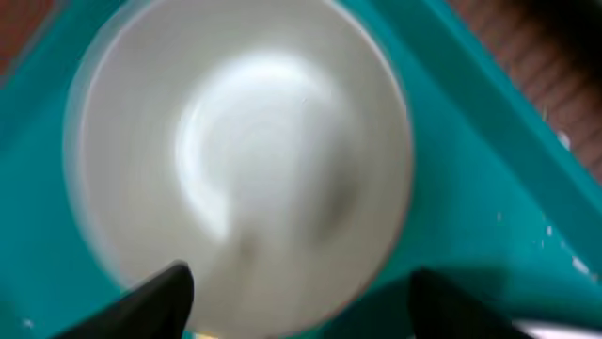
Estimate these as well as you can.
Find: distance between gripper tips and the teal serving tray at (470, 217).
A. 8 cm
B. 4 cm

A

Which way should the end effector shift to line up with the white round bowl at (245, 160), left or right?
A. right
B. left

B

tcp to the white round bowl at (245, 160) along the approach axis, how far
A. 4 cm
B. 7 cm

B

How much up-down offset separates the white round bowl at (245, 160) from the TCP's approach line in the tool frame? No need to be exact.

1 cm up

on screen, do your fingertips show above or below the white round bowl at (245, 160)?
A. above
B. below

B

